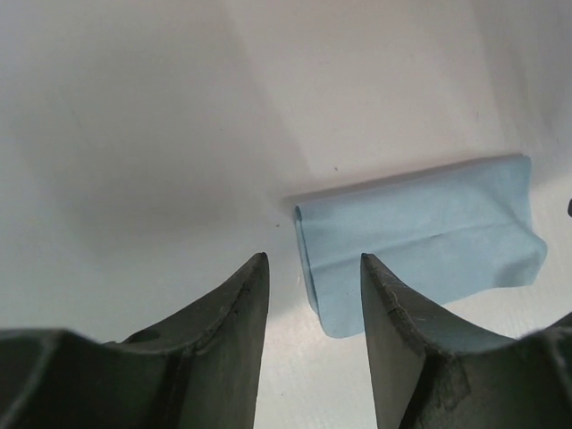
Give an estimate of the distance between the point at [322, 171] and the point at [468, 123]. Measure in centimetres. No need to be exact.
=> 8 centimetres
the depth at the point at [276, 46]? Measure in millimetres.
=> 169 millimetres
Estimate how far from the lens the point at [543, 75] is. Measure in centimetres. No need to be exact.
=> 20 centimetres
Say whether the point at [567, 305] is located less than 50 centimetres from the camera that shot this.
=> yes
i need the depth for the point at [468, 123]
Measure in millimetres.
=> 193 millimetres
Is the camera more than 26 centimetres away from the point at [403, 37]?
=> no
